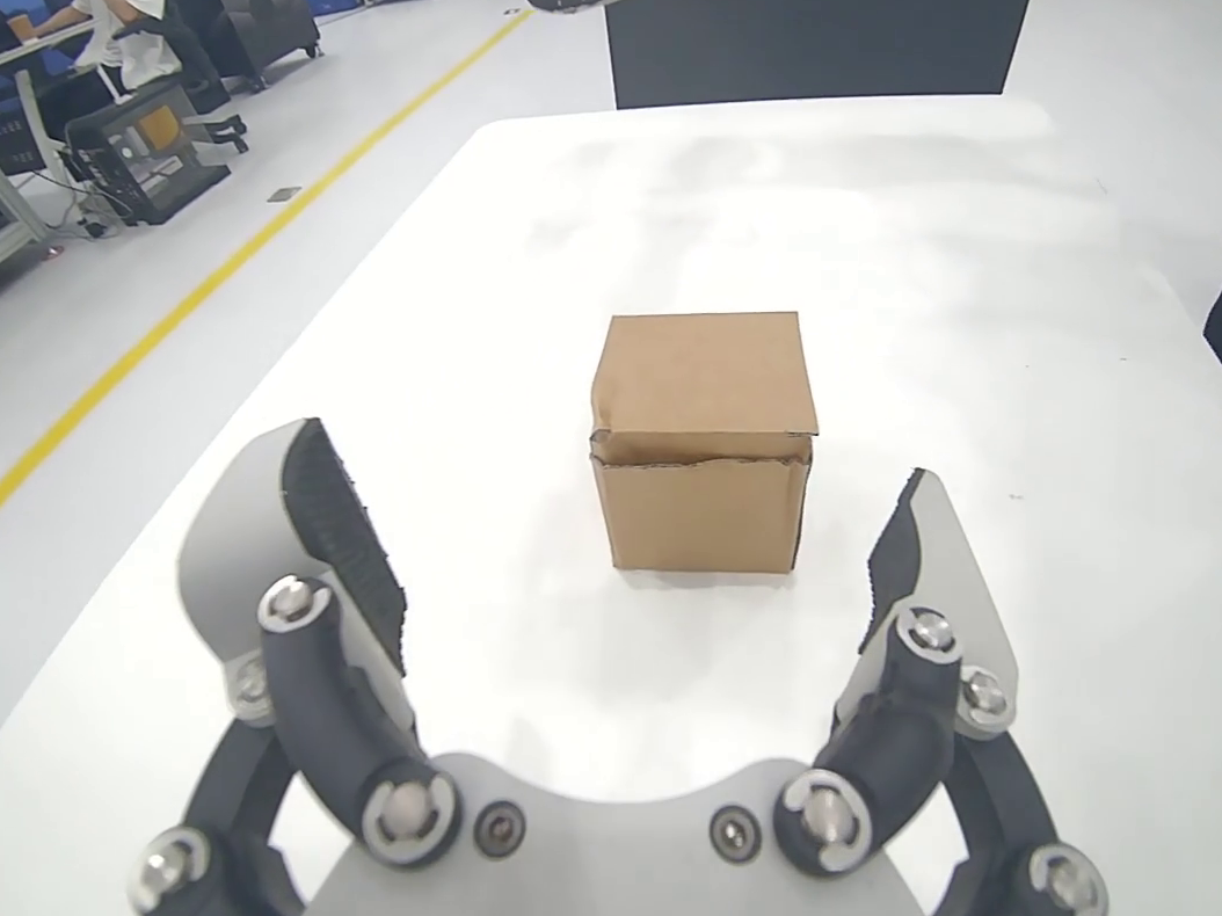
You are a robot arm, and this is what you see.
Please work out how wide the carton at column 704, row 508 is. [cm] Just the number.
8
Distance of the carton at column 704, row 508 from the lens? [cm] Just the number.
22
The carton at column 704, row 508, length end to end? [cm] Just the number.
11
